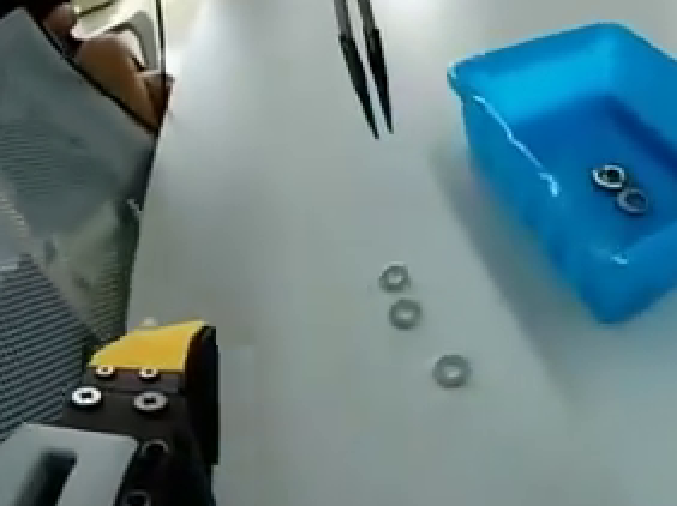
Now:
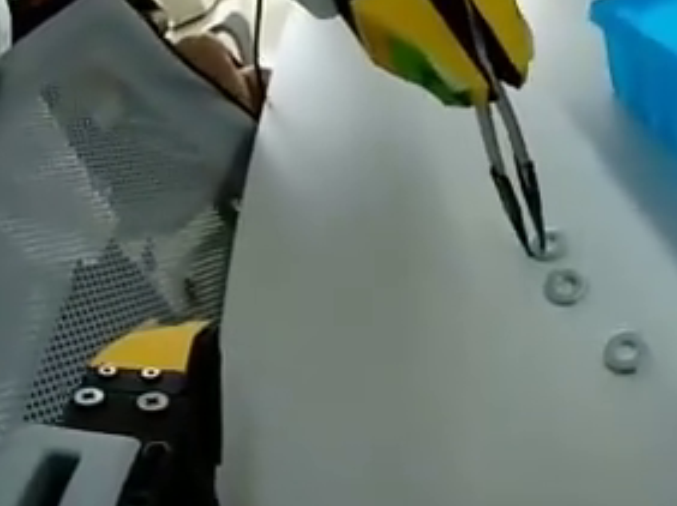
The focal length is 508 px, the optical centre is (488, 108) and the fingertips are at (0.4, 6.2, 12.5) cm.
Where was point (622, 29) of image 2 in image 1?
[475, 95]
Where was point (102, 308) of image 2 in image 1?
[25, 320]
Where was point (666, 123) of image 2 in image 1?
[507, 176]
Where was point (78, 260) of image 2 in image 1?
[3, 276]
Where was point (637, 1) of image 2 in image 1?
[494, 65]
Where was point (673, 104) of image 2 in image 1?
[514, 161]
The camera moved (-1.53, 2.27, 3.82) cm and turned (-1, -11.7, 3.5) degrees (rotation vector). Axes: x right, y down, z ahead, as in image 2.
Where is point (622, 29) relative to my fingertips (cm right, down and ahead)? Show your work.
Match in image 1: (475, 95)
Lens distortion: small
With the camera's turn undone = (475, 95) rotated by (1, 11.7, -3.5) degrees = (579, 83)
Disparity in y = 83 - 29 = 54 px
Pixels from centre = 83 - 108 = -25 px
Depth = (focal length * move down - pixels from centre * move ahead) / disparity = (508 * 2.27 - (-25) * 3.82) / 54 = (1153.16 - (-95.5)) / 54 = 1248.66 / 54 = 23.1 cm
Right of the camera ≈ 6.3 cm
Down from the camera ≈ -3.7 cm
From the fingertips = (right, down, depth) - fingertips = (6.3, -3.7, 23.1) - (0.4, 6.2, 12.5) = (5.9, -9.9, 10.6) cm
Between the fingers? no
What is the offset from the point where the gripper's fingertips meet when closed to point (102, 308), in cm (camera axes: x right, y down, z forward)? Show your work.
Match in image 1: (25, 320)
Lens distortion: too large to triangulate
Estimated depth ≈ 17.5 cm
Right of the camera ≈ -18.3 cm
Down from the camera ≈ 9.5 cm
From the fingertips = (right, down, depth) - fingertips = (-18.3, 9.5, 17.5) - (0.4, 6.2, 12.5) = (-18.7, 3.3, 5.0) cm
Between the fingers? no
